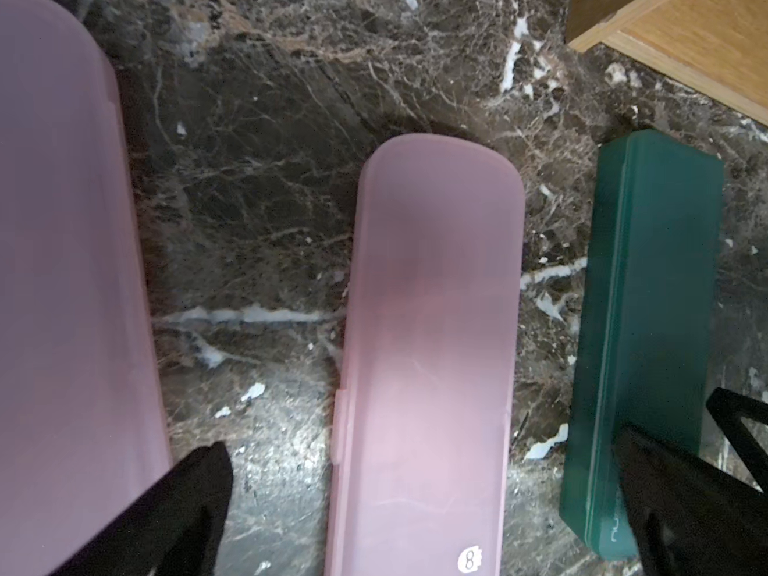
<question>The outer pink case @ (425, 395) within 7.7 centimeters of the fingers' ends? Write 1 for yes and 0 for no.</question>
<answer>1</answer>
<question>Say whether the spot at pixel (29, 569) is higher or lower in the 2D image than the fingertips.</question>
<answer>Lower.</answer>
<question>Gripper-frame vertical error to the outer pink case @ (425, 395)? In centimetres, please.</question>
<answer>3.3 centimeters down.</answer>
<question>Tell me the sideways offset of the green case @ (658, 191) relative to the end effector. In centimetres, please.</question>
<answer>11.5 centimeters to the right.</answer>
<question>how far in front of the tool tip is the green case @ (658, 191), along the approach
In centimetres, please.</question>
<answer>About 12.7 centimeters.</answer>
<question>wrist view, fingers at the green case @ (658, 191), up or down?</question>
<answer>Up.</answer>
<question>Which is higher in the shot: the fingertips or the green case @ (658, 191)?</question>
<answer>The green case @ (658, 191).</answer>
